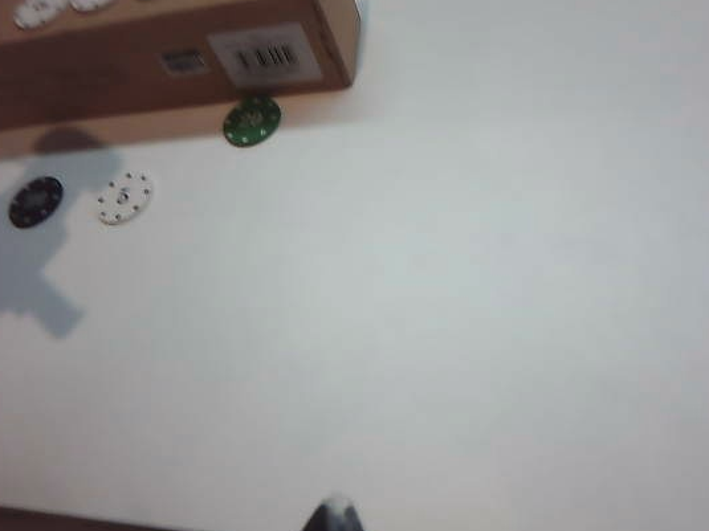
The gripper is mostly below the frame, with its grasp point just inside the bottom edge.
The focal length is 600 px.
[request] Lateral shift needed to align the end effector with the green chip at <256, 117> in cm? Format: JSON Count right as positive.
[reply] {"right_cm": -8.4}
[request] Lateral shift needed to align the end effector with the box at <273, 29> in cm? Format: JSON Count right as positive.
[reply] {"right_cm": -6.5}
[request] Lateral shift needed to align the end effector with the white chip at <126, 196> in cm? Format: JSON Use signs: + is right.
[reply] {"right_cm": -16.3}
[request] How far does the arm still need to advance before the fingertips are even with the green chip at <256, 117> in cm? Format: JSON
[reply] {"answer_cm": 31.4}
